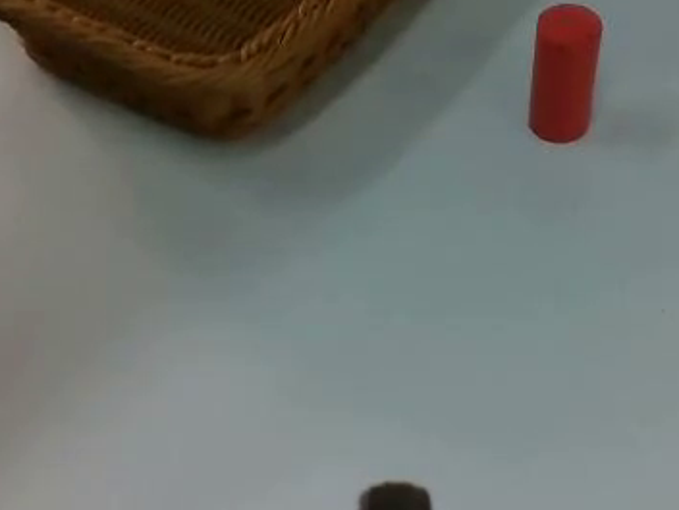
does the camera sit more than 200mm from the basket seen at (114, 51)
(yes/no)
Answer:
yes
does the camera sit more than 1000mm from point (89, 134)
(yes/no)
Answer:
no
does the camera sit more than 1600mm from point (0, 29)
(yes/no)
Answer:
no
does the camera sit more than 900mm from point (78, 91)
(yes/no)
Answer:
no
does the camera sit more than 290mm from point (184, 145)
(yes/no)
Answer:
yes
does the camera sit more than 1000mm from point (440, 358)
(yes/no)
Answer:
no
